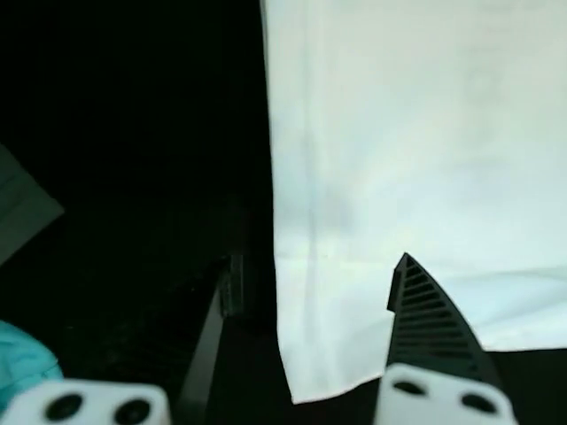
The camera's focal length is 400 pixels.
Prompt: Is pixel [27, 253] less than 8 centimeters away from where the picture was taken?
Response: no

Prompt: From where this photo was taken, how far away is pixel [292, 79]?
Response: Pixel [292, 79] sits about 14.9 centimeters away.

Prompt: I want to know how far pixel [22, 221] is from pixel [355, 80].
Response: The distance is about 13.8 centimeters.

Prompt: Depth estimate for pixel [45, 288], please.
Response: I'd say 16.6 centimeters.

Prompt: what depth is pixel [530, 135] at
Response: Estimated at 16.9 centimeters.

